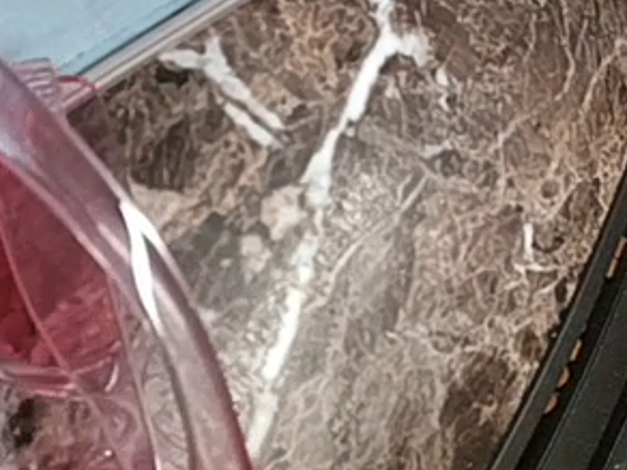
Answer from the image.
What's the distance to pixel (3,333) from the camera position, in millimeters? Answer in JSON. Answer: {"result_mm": 152}
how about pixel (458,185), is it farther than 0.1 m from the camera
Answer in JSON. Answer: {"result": true}
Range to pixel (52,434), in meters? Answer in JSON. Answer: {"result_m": 0.159}
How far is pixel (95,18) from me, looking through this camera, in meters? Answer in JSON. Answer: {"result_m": 0.167}
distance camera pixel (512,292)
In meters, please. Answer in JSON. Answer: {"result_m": 0.220}
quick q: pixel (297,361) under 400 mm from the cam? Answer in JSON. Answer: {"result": true}
